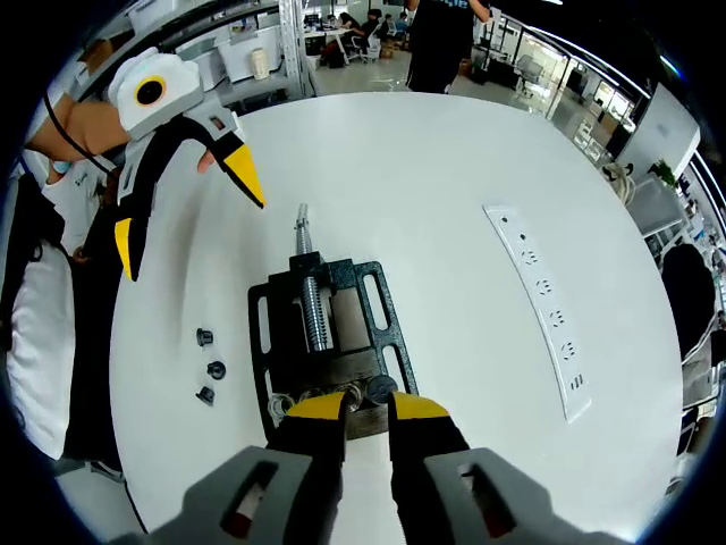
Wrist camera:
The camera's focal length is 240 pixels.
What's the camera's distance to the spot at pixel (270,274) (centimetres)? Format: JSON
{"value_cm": 23.8}
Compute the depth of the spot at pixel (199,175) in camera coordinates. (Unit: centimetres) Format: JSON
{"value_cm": 32.5}
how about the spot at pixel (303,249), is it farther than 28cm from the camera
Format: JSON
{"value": false}
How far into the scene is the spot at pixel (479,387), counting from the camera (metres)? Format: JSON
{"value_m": 0.189}
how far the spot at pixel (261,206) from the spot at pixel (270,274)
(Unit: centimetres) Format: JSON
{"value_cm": 10.2}
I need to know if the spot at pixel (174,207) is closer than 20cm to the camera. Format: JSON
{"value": false}
